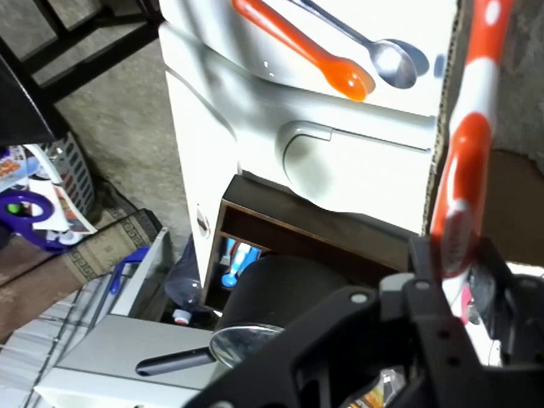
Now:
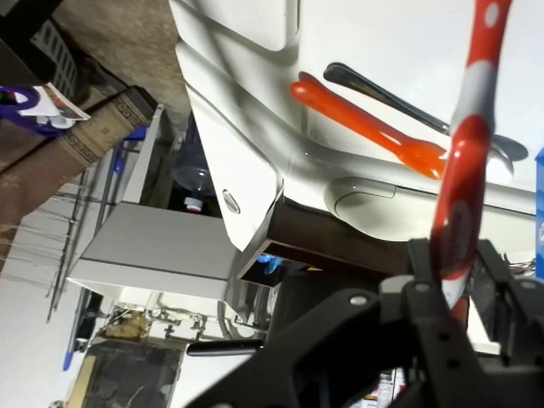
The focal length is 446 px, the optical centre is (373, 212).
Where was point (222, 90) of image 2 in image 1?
[192, 58]
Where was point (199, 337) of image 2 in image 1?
out of view
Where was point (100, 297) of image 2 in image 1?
out of view
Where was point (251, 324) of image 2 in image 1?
out of view
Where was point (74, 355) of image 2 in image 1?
out of view
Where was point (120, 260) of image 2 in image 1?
[96, 369]
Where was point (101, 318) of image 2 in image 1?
out of view
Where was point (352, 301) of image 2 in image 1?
on the gripper
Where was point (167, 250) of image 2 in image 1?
hidden
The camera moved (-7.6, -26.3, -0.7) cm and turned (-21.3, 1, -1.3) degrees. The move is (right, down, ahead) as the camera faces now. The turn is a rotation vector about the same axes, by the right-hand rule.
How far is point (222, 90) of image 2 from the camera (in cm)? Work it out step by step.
Match in image 1: (192, 58)
Lens distortion: small
With the camera's turn undone = (192, 58) rotated by (21.3, -1, 1.3) degrees = (144, -175)
Parallax in y = -175 − 90 = -265 px
Pixels from centre = -175 − 212 = -387 px
Depth = (focal length × move down − pixels from centre × move ahead) ÷ parallax = (446 × (-26.3) − (-387) × (-0.7)) ÷ (-265) = (-11729.8 − 270.9) ÷ (-265) = -12000.7 ÷ (-265) = 45.3 cm
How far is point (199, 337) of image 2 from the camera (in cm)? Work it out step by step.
Match in image 1: out of view, so can't triangulate
Depth ≈ 210.5 cm
